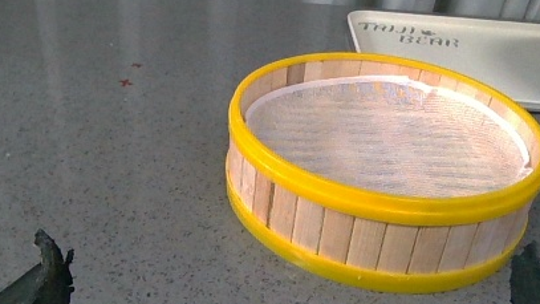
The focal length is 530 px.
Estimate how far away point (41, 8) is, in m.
0.744
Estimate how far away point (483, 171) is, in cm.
38.1
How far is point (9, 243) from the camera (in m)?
0.336
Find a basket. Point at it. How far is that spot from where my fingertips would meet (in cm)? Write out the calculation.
Where the fingertips would meet: pixel (284, 274), depth ≈ 10.2 cm
Basket: pixel (376, 239), depth ≈ 29.7 cm
Ahead = object depth − fingertip depth = 29.7 − 10.2 = 19.5 cm
Right of the fingertips ≈ 6.8 cm
Down from the fingertips ≈ 2.2 cm
Straight-line distance = √(ahead² + right² + down²) = √(19.5² + 6.8² + 2.2²) = 20.8 cm
